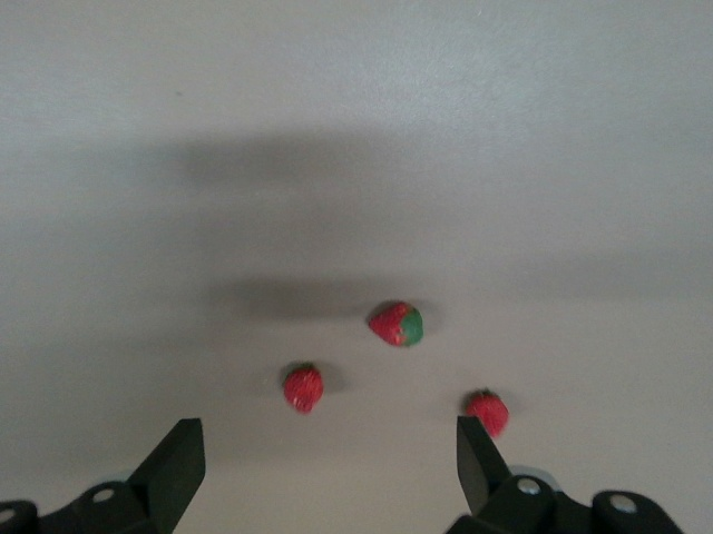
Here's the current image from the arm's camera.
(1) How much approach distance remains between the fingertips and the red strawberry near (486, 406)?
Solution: 151 mm along the approach axis.
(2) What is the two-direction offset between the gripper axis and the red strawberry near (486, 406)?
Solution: You'd move 107 mm right and 62 mm down.
